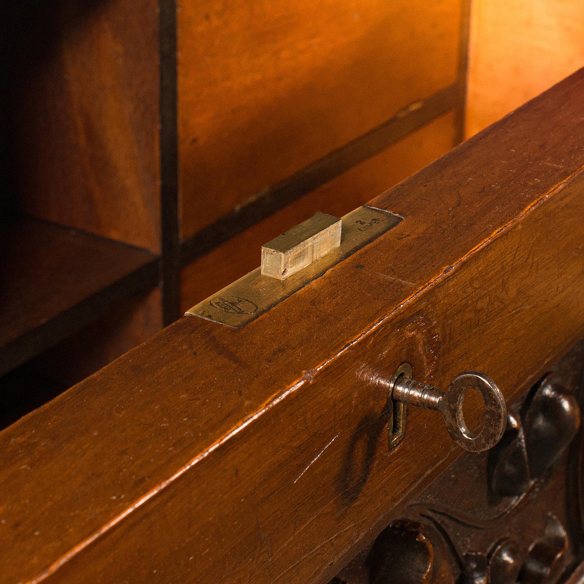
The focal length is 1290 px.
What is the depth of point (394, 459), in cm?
36.0
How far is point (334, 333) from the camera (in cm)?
33.0
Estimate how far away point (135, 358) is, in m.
0.33
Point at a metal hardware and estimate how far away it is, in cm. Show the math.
Pixel: (277, 289)
Edges: (188, 314), (395, 214)
Span in pixels = √((395 - 188)² + (314 - 214)²) = 230 px
Physical span ≈ 6.2 cm
Depth = focal length × physical span / span in pixels = 1290 × 6.2 / 230 = 34.8 cm
